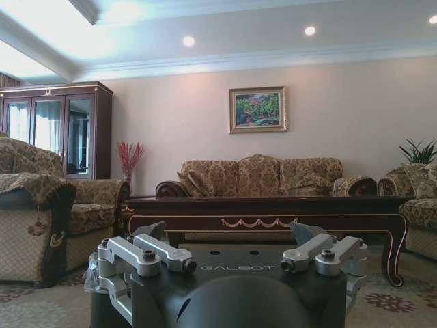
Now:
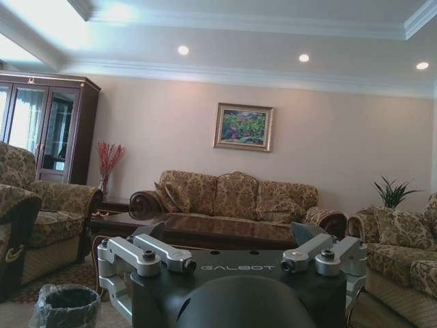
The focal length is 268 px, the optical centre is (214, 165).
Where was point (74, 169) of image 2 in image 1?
[98, 172]
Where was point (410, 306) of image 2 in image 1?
out of view
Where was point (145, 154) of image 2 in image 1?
[163, 150]
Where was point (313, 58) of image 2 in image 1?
[319, 29]
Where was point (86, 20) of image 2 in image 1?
[92, 23]
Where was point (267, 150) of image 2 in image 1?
[284, 129]
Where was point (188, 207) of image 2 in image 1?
[213, 192]
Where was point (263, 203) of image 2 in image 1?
[287, 181]
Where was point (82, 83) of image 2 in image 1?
[95, 88]
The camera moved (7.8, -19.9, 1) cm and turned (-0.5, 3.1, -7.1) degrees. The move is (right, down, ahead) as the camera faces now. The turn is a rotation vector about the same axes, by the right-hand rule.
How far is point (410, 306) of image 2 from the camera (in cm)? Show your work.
In image 1: out of view, so can't triangulate
Depth by eye ≈ 164.0 cm
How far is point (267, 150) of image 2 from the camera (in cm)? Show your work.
In image 1: (284, 129)
Lens distortion: small
Corrected for the turn = (284, 129) rotated by (0.5, -3.1, 7.1) degrees = (273, 135)
Parallax in y = 135 − 150 = -15 px
Pixels from centre = 135 − 165 = -30 px
Depth = (focal length × move down − pixels from centre × move ahead) / parallax = (268 × (-19.9) − (-30) × 1) / (-15) = (-5333.2 − (-30)) / (-15) = -5303.2 / (-15) = 353.5 cm
